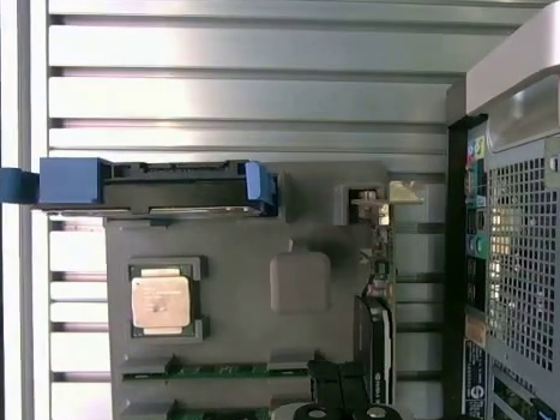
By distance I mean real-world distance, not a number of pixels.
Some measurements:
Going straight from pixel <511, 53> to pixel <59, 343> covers 378 mm.
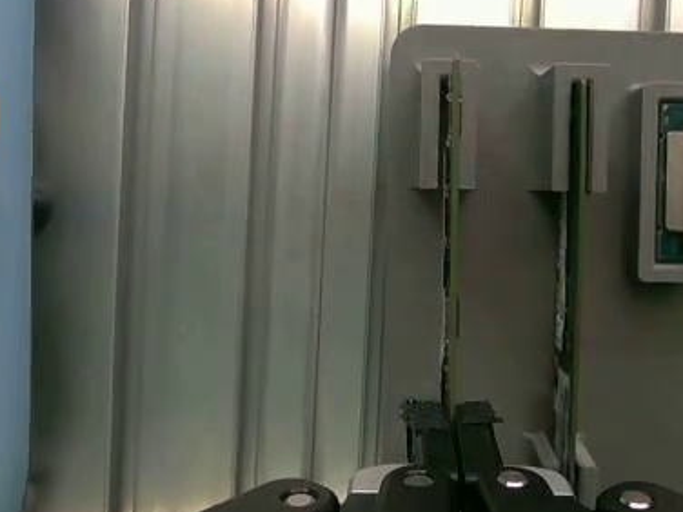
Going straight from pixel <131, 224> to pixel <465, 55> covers 117 mm.
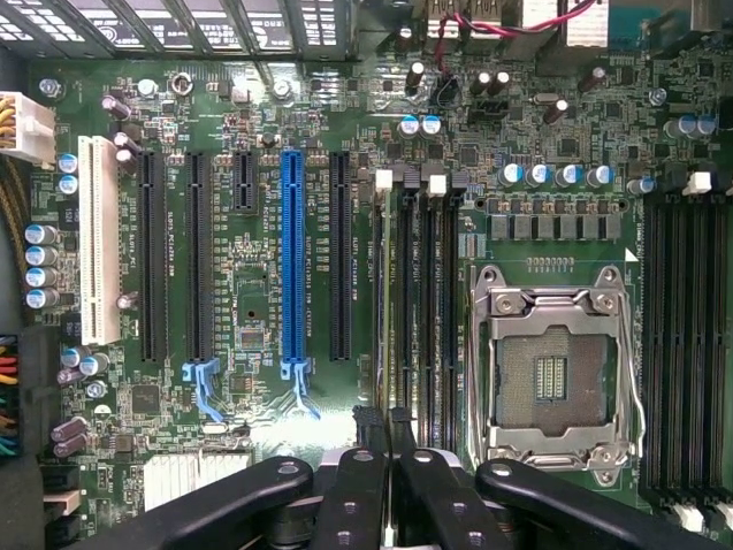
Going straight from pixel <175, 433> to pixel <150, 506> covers 31 mm.
